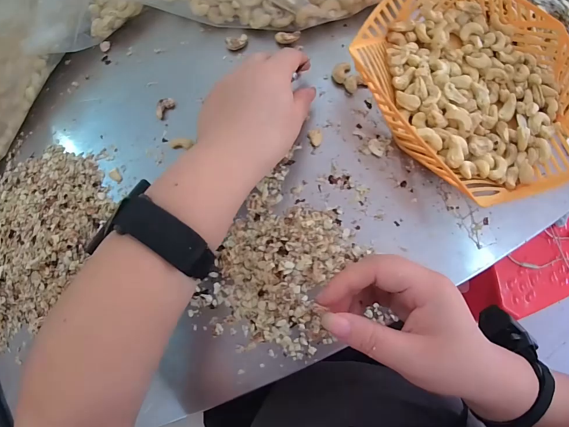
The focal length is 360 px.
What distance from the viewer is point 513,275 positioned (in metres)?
0.471

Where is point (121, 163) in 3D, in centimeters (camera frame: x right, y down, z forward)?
(-15.7, -5.0, 31.8)

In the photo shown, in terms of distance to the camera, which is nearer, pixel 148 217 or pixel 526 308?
pixel 148 217

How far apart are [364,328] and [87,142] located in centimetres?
31.9

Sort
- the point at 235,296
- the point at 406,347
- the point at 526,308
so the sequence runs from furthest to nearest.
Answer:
the point at 526,308 → the point at 235,296 → the point at 406,347

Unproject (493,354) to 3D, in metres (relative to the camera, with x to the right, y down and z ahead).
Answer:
(0.130, 0.086, 0.183)

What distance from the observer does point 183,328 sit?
0.290 meters

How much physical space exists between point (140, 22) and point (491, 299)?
24.93 inches

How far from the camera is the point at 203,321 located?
287 millimetres

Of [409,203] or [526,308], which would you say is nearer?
[409,203]

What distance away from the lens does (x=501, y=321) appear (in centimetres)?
24.3

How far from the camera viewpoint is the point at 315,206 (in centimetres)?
29.7

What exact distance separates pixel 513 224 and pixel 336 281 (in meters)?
0.203

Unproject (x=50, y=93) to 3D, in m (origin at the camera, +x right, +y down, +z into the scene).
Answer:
(-0.282, -0.148, 0.344)

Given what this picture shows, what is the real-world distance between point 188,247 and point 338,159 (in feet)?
0.536

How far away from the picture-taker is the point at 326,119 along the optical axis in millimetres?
311

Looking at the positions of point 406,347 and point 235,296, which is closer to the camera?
point 406,347

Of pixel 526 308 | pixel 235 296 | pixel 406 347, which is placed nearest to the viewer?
pixel 406 347

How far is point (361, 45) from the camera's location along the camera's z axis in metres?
0.266

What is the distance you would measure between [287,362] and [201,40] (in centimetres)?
32.3

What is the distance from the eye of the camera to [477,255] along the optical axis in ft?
0.934

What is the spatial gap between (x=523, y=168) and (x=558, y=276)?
0.346 metres

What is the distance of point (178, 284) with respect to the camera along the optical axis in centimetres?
19.6
